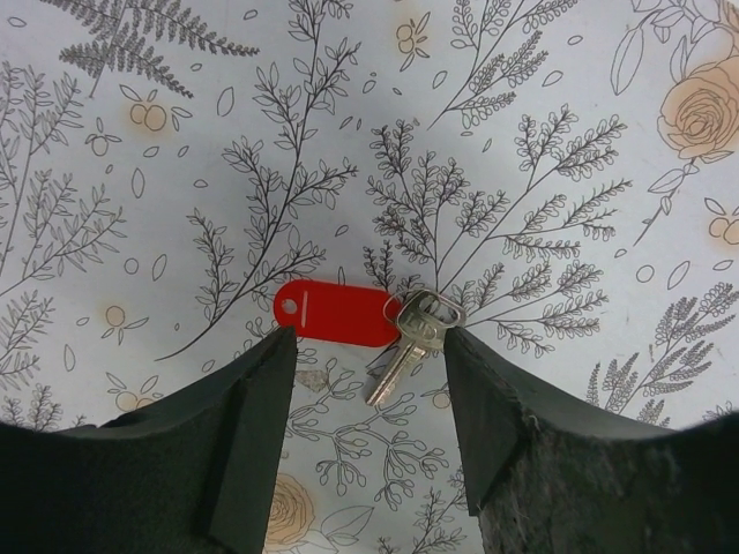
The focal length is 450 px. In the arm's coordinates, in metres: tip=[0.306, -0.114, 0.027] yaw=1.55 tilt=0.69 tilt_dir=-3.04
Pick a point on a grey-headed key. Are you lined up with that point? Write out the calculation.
Grey-headed key: at (422, 329)
Going straight down, the gripper lands at: (377, 323)
Error right in the image: about 0.016 m
Error up in the image: about -0.003 m
Image right, in the arm's axes = (cos(yaw), sin(yaw)) = (cos(1.55), sin(1.55)) = (0.021, 1.000)
Image up, in the arm's axes = (-sin(yaw), cos(yaw)) = (-1.000, 0.021)
Move = error right * image right + error up * image up = 0.016 * (0.021, 1.000) + (-0.003) * (-1.000, 0.021) = (0.003, 0.016) m
Goal = tip + move = (0.306, -0.114) + (0.003, 0.016) = (0.309, -0.098) m
Distance to move = sqrt(0.003^2 + 0.016^2) = 0.016 m
Lined up (within 0.02 m)? 0.016 < 0.02, so yes
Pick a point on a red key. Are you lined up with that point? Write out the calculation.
Red key: at (331, 312)
Going straight down, the gripper lands at: (377, 323)
Error right in the image: about -0.017 m
Error up in the image: about 0.004 m
Image right, in the arm's axes = (cos(yaw), sin(yaw)) = (cos(1.55), sin(1.55)) = (0.021, 1.000)
Image up, in the arm's axes = (-sin(yaw), cos(yaw)) = (-1.000, 0.021)
Move = error right * image right + error up * image up = -0.017 * (0.021, 1.000) + 0.004 * (-1.000, 0.021) = (-0.004, -0.017) m
Goal = tip + move = (0.306, -0.114) + (-0.004, -0.017) = (0.302, -0.131) m
Distance to move = sqrt((-0.004)^2 + (-0.017)^2) = 0.017 m
Lined up (within 0.02 m)? 0.017 < 0.02, so yes
